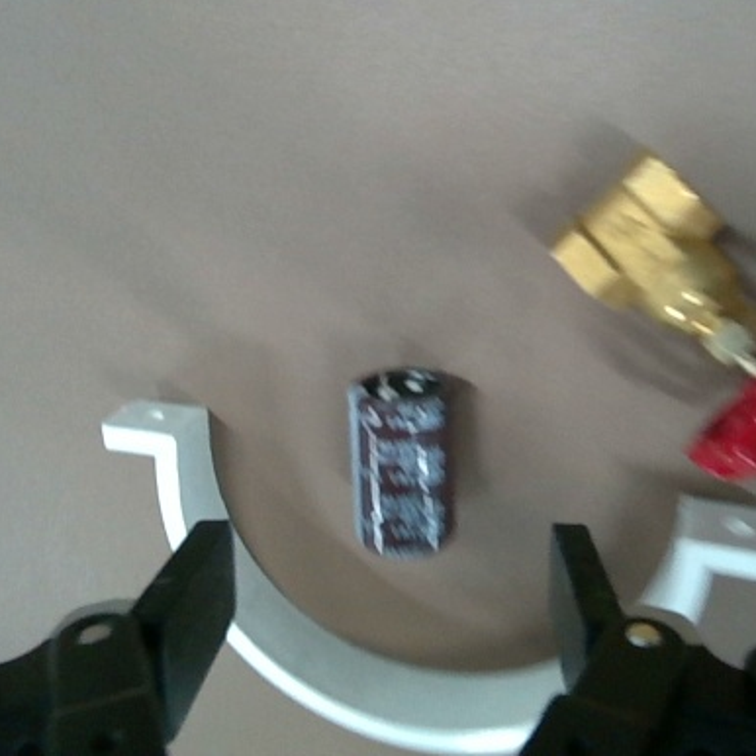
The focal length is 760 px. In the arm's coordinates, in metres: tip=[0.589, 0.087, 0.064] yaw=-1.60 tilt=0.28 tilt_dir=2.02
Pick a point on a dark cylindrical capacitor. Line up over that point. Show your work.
Dark cylindrical capacitor: pixel (398, 408)
Where the gripper would land: (441, 485)
Gap right in the picture ≈ -0.011 m
Gap up in the picture ≈ 0.023 m
Picture right, in the arm's axes = (cos(yaw), sin(yaw)) = (cos(-1.60), sin(-1.60)) = (-0.029, -1.000)
Picture up, in the arm's axes = (-sin(yaw), cos(yaw)) = (1.000, -0.029)
Move = gap right × picture right + gap up × picture up = -0.011 × (-0.029, -1.000) + 0.023 × (1.000, -0.029) = (0.023, 0.010) m
Goal = tip + move = (0.589, 0.087) + (0.023, 0.010) = (0.612, 0.097) m
Distance to move = √(0.023² + 0.010²) = 0.025 m
Lined up before the move (within 0.02 m)? 0.025 ≥ 0.02, so no
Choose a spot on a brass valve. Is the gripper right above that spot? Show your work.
Brass valve: pixel (637, 251)
Where the gripper would land: (441, 485)
Gap right in the picture ≈ 0.050 m
Gap up in the picture ≈ 0.066 m
Picture right, in the arm's axes = (cos(yaw), sin(yaw)) = (cos(-1.60), sin(-1.60)) = (-0.029, -1.000)
Picture up, in the arm's axes = (-sin(yaw), cos(yaw)) = (1.000, -0.029)
Move = gap right × picture right + gap up × picture up = 0.050 × (-0.029, -1.000) + 0.066 × (1.000, -0.029) = (0.065, -0.052) m
Goal = tip + move = (0.589, 0.087) + (0.065, -0.052) = (0.654, 0.035) m
Distance to move = √(0.065² + (-0.052)²) = 0.083 m
Lined up (within 0.02 m)? 0.083 ≥ 0.02, so no
